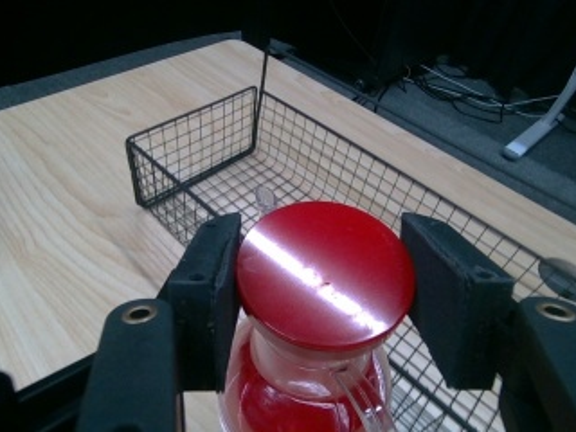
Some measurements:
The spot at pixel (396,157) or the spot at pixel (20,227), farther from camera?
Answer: The spot at pixel (396,157).
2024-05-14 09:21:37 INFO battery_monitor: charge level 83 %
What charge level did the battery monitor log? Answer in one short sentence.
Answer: The battery monitor logged a charge level of 83 %.
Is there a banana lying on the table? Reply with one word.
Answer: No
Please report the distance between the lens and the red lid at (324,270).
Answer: Approx. 80 mm.
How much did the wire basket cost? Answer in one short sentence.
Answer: I can't tell its price from the photo.
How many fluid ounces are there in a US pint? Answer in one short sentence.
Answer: There are 16 US fluid ounces in a US pint.
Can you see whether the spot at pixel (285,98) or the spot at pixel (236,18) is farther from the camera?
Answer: The spot at pixel (236,18).
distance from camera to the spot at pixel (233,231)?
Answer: Approx. 89 mm.
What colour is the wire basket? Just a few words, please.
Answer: Black or dark grey
